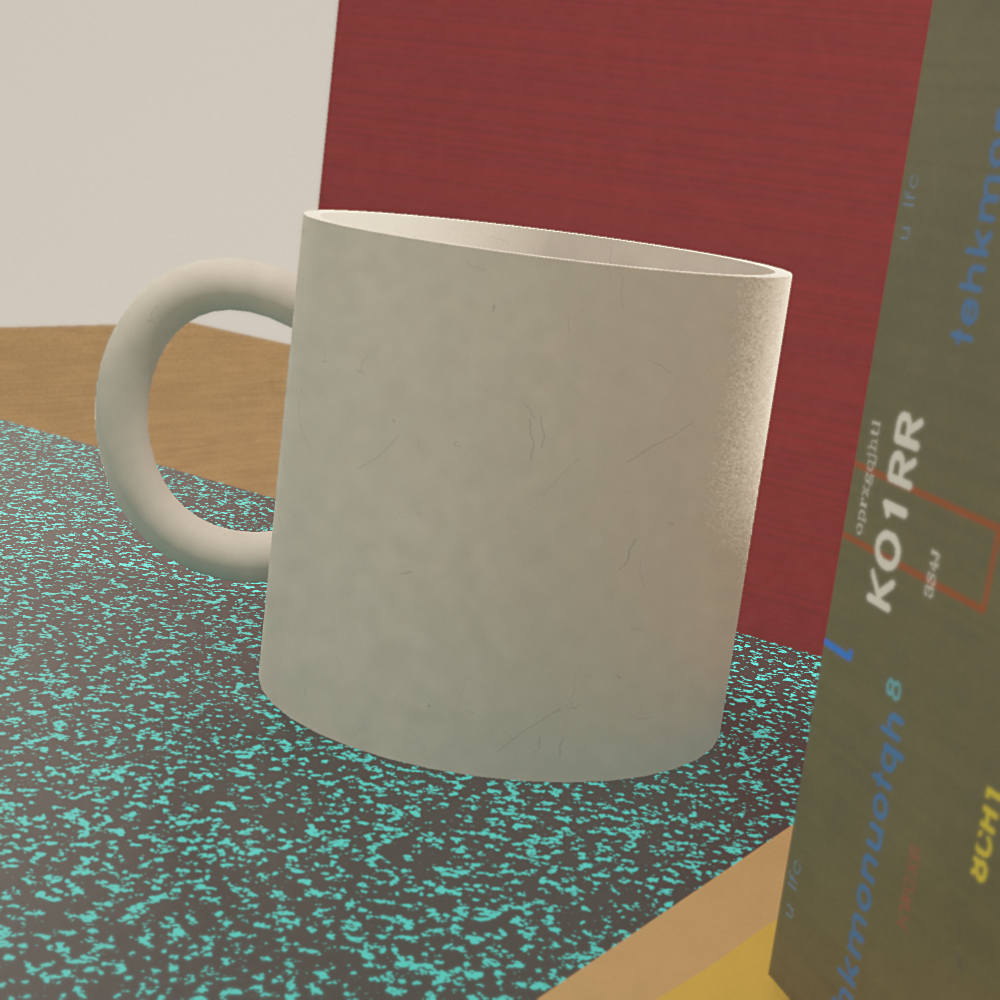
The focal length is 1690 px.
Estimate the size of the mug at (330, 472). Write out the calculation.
Physical size ~ 12.5 cm
Edge pixels: (96, 436), (750, 539)
Size in the image = sqrt((750 - 96)**2 + (539 - 436)**2) = 662 px
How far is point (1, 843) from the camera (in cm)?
24.1
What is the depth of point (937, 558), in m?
0.189
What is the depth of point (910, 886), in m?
0.191
